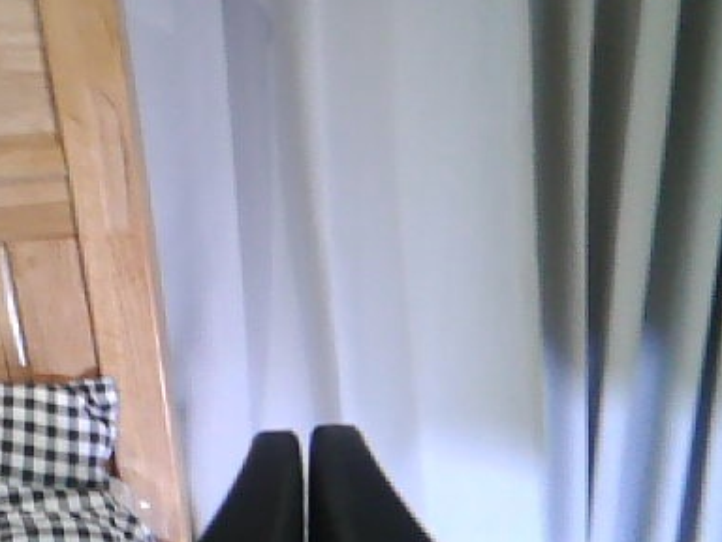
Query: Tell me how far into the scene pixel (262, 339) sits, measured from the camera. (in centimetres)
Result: Approximately 99.6 centimetres.
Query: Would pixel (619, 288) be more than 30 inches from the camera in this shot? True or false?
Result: True.
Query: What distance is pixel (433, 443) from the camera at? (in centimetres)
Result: Approximately 103.4 centimetres.
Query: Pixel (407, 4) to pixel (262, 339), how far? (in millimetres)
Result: Approximately 374 millimetres.
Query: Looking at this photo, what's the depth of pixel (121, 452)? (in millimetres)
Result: Approximately 897 millimetres.
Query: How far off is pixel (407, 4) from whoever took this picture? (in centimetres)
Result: Approximately 90.1 centimetres.
